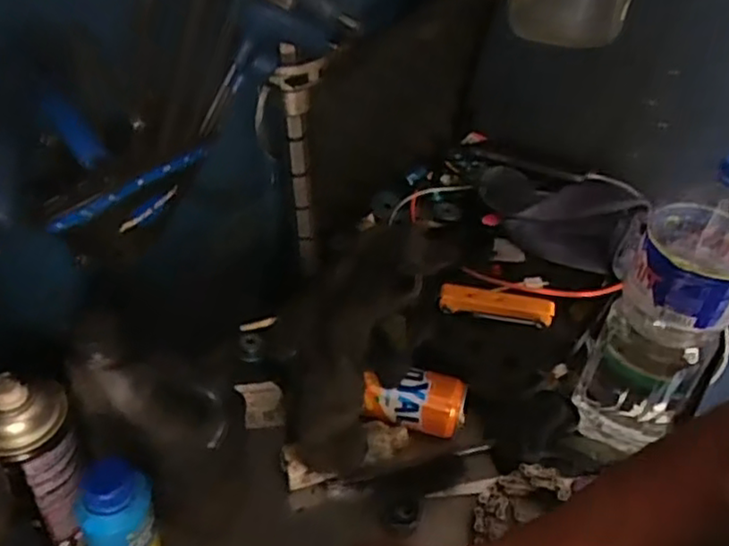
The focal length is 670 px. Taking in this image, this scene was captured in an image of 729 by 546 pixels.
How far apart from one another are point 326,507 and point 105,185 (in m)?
0.341

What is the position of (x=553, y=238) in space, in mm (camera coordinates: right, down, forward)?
(209, -39, 739)

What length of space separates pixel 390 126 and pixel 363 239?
16.3cm

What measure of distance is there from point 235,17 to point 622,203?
1.674 feet

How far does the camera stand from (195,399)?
1.504 ft

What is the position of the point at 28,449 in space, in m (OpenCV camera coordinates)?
(-0.220, 0.116, 0.437)

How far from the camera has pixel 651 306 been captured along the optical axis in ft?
1.702

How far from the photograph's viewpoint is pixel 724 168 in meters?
0.462

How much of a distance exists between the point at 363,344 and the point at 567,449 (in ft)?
0.686

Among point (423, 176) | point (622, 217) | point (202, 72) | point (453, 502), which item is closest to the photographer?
point (202, 72)

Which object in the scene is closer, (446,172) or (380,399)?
(380,399)

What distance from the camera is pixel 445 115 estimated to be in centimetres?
86.4

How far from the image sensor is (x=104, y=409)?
1.545ft

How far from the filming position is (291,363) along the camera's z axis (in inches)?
24.80

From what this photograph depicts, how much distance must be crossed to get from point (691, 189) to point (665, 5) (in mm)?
329

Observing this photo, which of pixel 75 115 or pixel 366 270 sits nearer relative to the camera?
pixel 75 115

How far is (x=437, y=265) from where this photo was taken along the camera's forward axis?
677 mm

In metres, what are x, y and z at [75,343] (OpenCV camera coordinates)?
(-0.195, 0.048, 0.451)

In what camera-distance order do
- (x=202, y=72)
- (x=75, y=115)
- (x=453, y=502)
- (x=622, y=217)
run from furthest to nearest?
(x=622, y=217) → (x=453, y=502) → (x=202, y=72) → (x=75, y=115)

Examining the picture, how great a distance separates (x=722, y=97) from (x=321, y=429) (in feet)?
2.007

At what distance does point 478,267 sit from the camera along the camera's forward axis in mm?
716

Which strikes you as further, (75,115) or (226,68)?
(226,68)

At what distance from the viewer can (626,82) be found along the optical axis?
774mm
